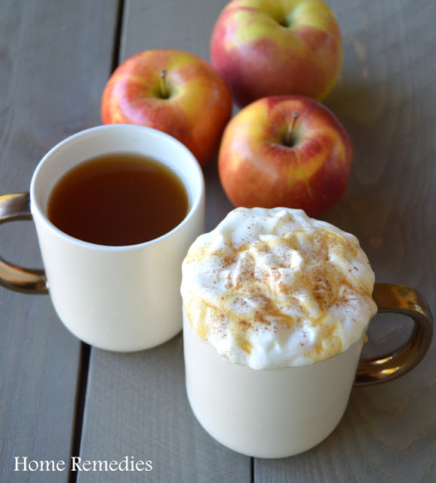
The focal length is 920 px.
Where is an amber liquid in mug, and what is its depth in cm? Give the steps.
Pixel: (118, 201)
Opposite edges: (49, 204), (186, 196)
Span in pixels = √((186 − 49)² + (204 − 196)²) = 137 px
Real span ≈ 7.3 cm
Distance from the camera = focal length × real span ÷ span in pixels = 920 × 7.3 ÷ 137 = 49.0 cm
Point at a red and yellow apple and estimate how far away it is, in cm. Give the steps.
Pixel: (286, 155)
Opposite edges: (219, 154), (352, 157)
Span in pixels = √((352 − 219)² + (157 − 154)²) = 133 px
Real span ≈ 7.5 cm
Distance from the camera = focal length × real span ÷ span in pixels = 920 × 7.5 ÷ 133 = 51.9 cm
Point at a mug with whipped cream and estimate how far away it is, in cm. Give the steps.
Pixel: (285, 330)
Opposite edges: (256, 454), (308, 216)
Span in pixels = √((308 − 256)² + (454 − 216)²) = 244 px
Real span ≈ 10.9 cm
Distance from the camera = focal length × real span ÷ span in pixels = 920 × 10.9 ÷ 244 = 41.1 cm
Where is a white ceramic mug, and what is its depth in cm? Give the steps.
Pixel: (294, 390)
Opposite edges: (199, 419), (430, 336)
Span in pixels = √((430 − 199)² + (419 − 336)²) = 245 px
Real span ≈ 11.3 cm
Distance from the camera = focal length × real span ÷ span in pixels = 920 × 11.3 ÷ 245 = 42.4 cm
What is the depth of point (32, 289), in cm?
49.8
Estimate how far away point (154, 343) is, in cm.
48.9
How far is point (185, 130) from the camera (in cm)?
53.8
